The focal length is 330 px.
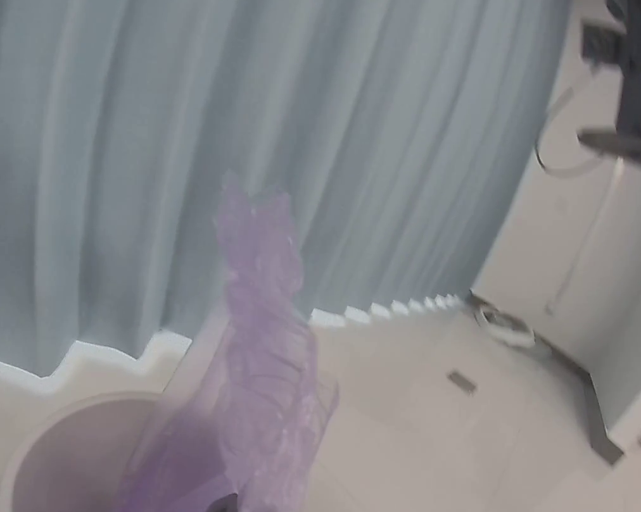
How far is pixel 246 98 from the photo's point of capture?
1.963 ft

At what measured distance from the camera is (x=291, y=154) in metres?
0.774

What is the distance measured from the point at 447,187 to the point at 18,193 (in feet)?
4.650

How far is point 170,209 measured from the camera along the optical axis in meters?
0.558

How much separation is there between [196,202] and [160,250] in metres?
0.134

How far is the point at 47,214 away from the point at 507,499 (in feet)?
3.691

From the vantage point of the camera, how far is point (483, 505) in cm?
60.0

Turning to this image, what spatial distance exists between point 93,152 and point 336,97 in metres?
0.525

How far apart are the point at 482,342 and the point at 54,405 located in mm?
1883

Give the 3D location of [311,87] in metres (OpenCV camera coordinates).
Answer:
(-0.008, -0.385, 0.738)

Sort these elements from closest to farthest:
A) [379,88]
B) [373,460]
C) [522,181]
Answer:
[373,460] → [379,88] → [522,181]

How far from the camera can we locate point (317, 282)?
1.014 m

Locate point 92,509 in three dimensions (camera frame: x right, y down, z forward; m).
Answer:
(-0.251, 0.286, 0.240)

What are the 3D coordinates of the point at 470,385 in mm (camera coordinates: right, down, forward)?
(577, 449, 1150)

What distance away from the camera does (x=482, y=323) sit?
6.501ft

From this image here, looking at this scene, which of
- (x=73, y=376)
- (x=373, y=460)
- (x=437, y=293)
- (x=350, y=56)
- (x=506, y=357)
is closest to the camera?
(x=73, y=376)

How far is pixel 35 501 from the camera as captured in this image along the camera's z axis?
0.468ft

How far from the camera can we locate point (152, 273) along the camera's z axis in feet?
1.803

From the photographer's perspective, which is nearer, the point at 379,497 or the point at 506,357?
the point at 379,497

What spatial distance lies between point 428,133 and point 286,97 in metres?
0.588

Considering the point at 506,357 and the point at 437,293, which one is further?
the point at 437,293

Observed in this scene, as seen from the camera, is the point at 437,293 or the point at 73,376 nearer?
the point at 73,376

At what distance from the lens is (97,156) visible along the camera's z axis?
1.567 feet
